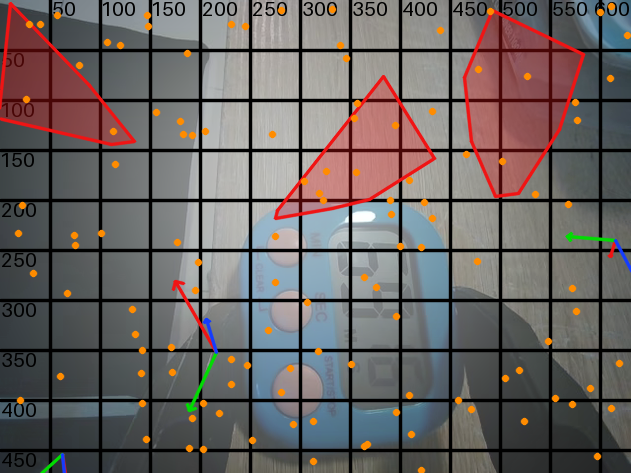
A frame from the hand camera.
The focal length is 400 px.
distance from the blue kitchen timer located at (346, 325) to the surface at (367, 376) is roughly 1.2 cm
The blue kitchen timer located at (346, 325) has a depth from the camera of 9.4 cm.
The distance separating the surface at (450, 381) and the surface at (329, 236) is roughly 4.5 cm.
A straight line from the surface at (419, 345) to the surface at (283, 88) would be 11.2 cm long.
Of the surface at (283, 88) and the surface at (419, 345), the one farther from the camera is the surface at (283, 88).
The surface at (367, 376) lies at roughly 9.1 cm from the camera.
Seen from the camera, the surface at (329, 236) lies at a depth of 10.0 cm.
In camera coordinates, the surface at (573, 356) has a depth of 13.3 cm.
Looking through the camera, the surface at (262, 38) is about 16.8 cm away.
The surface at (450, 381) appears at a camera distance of 9.4 cm.
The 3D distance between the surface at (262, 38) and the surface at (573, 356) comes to 16.8 cm.
